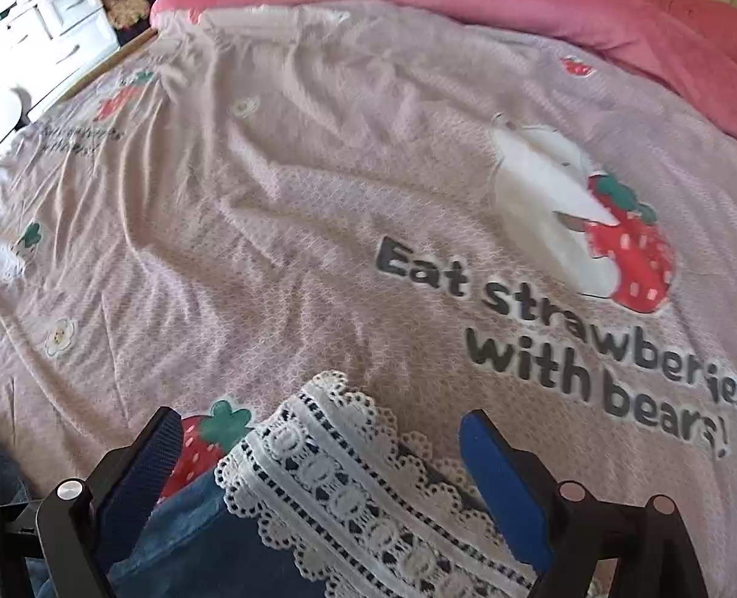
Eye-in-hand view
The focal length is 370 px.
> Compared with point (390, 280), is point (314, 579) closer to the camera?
yes
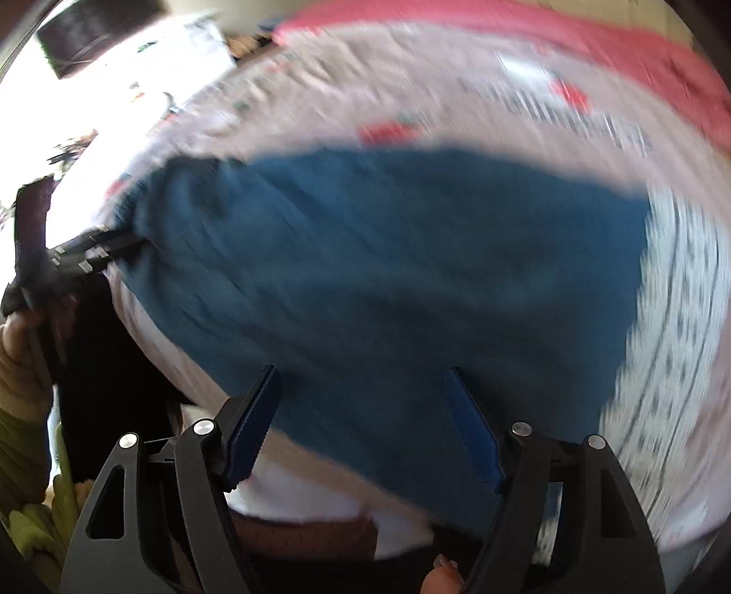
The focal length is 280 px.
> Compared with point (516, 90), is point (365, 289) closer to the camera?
yes
